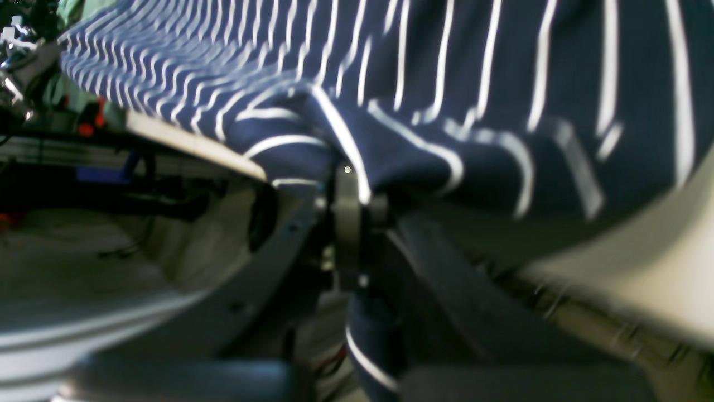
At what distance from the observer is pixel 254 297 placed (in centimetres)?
5.9

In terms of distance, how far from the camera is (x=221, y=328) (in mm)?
52

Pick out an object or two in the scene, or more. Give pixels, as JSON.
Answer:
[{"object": "t-shirt", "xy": [447, 83]}]

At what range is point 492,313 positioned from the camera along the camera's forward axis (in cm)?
5.5

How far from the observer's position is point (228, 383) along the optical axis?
3.6 cm

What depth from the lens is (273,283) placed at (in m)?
0.06

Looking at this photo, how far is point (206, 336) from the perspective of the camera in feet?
0.17
